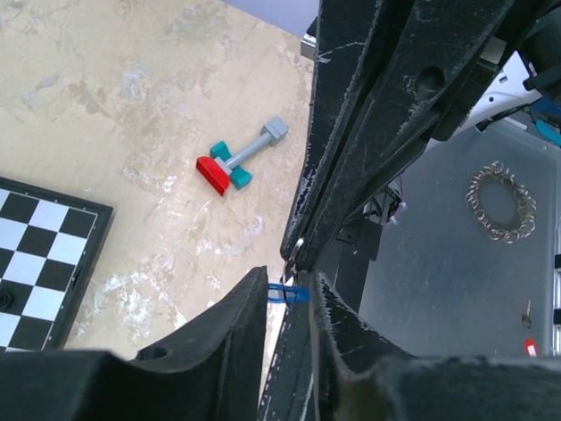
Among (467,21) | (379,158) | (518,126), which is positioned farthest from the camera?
(518,126)

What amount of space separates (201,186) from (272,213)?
0.118 metres

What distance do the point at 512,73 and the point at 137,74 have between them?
1.771ft

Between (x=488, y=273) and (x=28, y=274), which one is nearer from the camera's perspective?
(x=28, y=274)

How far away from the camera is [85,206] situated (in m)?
0.533

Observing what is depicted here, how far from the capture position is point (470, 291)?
2.163 ft

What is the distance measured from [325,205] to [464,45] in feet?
0.204

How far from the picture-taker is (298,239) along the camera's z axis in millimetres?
139

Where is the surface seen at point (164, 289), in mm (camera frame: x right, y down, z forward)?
(-161, 110, 546)

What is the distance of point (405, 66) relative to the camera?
0.104m

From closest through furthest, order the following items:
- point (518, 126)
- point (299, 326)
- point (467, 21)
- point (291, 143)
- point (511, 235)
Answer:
point (467, 21) → point (299, 326) → point (291, 143) → point (511, 235) → point (518, 126)

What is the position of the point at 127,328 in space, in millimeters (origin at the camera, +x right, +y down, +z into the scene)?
(-202, 157, 520)

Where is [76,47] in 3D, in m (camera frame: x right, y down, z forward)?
(-0.318, -0.254, 0.620)

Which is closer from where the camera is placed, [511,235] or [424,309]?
[424,309]

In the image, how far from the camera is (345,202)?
0.421 feet

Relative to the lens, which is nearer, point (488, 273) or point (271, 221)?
point (271, 221)

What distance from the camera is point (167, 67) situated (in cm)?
65.0

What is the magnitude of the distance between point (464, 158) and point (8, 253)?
30.10 inches

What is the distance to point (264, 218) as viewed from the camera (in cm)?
61.4

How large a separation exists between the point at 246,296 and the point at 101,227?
478 millimetres

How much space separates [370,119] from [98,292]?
509 mm

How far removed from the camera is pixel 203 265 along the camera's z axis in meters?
0.569

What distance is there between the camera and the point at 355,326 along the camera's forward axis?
8.9cm
